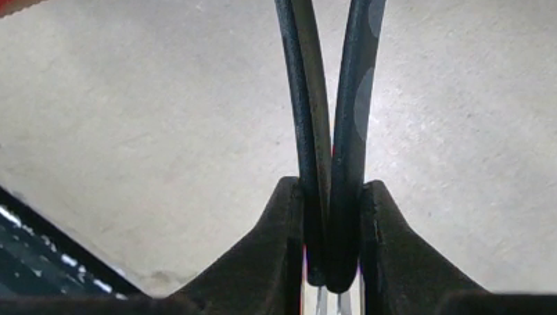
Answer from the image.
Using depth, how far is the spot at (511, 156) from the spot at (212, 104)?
Approximately 12.3 centimeters
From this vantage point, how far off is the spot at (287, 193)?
Approximately 12.9 centimeters
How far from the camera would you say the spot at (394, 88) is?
Approximately 22.9 centimeters
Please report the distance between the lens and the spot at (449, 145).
Approximately 23.3 centimeters
